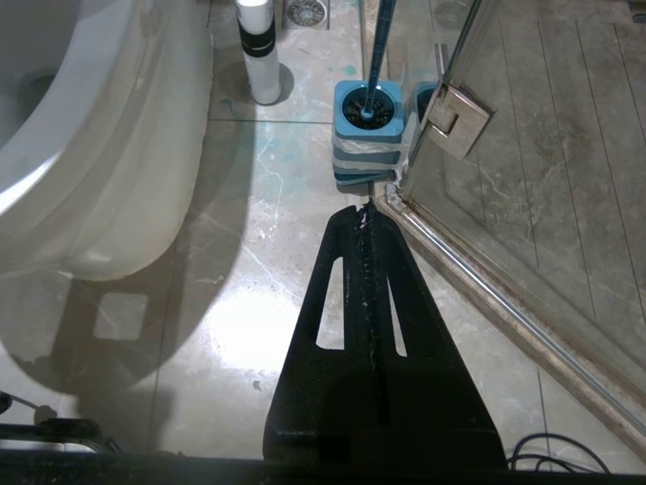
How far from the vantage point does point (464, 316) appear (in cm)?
71.3

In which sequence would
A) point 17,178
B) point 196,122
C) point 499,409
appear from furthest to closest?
point 196,122
point 499,409
point 17,178

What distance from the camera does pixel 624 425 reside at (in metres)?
0.613

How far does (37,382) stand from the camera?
2.132ft

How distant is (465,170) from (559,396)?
388 mm

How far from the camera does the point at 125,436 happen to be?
0.624m

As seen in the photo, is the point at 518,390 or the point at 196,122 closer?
the point at 518,390

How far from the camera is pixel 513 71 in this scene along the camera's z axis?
0.406 m

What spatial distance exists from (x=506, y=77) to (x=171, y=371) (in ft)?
1.955

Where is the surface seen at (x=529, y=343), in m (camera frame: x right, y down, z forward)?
(0.325, 0.160, 0.680)

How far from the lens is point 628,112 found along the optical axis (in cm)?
35.8

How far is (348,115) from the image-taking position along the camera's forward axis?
0.642 metres

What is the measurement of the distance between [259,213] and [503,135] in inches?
16.83

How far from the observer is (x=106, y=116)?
0.384 metres

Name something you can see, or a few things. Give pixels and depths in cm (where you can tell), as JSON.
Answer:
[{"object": "metal hinge", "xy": [458, 121], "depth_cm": 48.4}, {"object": "black band", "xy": [257, 50]}]

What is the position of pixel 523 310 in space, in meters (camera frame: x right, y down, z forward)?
(0.317, 0.108, 0.686)

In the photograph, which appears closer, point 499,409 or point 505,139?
point 505,139

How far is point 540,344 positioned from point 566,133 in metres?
0.381
